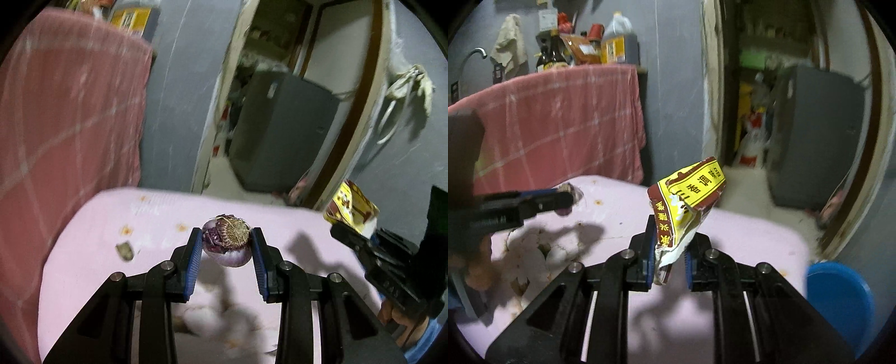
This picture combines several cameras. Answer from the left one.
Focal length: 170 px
**Question:** Estimate the camera's range to the pink table at (92, 264).
**Answer:** ~12.6 centimetres

**Question:** Camera-to-surface at (231, 108) range?
**Answer:** ~143.4 centimetres

**Question:** I'm wondering how far the pink table at (92, 264) is from the surface at (231, 108).
**Answer:** ~154.3 centimetres

**Question:** If you measured from the camera, would the surface at (143, 260) or the surface at (346, 74) be closer?
**Answer:** The surface at (143, 260)

**Question:** How far is the surface at (346, 74) located from the surface at (341, 157)?
**Answer:** ~72.6 centimetres

**Question:** I want to know how far the surface at (201, 312) is from the surface at (143, 260).
**Answer:** ~7.9 centimetres

**Question:** Given the surface at (326, 241) and the surface at (201, 312), return the one closer to the camera.
**Answer:** The surface at (201, 312)

**Question:** I want the one farther from the camera, the surface at (341, 157) or the surface at (210, 41).
**Answer:** The surface at (341, 157)

